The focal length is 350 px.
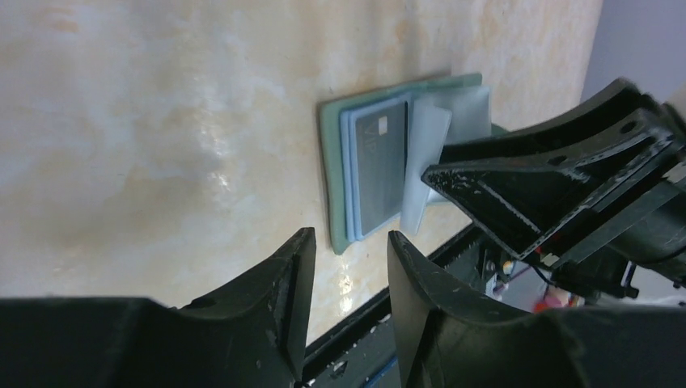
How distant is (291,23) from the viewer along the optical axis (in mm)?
176

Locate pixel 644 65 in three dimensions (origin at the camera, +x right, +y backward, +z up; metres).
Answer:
(0.494, -0.578, 0.214)

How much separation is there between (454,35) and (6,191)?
28.8 centimetres

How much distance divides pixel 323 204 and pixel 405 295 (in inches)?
5.41

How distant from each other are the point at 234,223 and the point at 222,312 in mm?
126

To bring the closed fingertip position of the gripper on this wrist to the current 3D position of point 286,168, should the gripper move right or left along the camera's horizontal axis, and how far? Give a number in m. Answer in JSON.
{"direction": "left", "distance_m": 0.035}

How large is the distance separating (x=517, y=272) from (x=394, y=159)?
446 mm

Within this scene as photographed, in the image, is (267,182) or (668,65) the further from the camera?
(668,65)

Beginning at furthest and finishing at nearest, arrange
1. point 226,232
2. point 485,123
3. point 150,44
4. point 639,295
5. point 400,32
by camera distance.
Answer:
point 639,295 → point 485,123 → point 400,32 → point 226,232 → point 150,44

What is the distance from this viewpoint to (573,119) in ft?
0.685

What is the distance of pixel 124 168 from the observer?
14.1 centimetres

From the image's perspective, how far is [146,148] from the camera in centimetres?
14.4

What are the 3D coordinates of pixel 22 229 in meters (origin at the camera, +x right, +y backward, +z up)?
(-0.116, -0.123, -0.013)

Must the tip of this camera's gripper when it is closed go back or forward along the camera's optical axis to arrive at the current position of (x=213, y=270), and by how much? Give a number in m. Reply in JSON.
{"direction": "forward", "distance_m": 0.034}

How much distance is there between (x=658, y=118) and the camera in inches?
6.53

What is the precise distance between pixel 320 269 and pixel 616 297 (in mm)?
368

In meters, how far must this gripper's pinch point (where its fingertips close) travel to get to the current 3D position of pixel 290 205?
0.070

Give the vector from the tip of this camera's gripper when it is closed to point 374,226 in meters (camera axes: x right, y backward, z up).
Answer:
(0.018, -0.105, -0.004)

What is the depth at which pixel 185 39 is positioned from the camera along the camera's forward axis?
0.470ft

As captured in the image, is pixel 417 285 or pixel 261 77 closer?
pixel 417 285

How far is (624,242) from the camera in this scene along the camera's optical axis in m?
0.195

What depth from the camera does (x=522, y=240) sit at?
0.710ft

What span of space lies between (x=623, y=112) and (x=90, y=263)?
27.8 centimetres

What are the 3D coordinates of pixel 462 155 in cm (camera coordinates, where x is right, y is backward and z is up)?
(8.0, -24.6, 2.7)

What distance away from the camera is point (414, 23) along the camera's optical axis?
242mm

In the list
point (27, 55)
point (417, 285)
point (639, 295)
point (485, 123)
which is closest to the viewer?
point (417, 285)

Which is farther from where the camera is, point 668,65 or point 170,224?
point 668,65
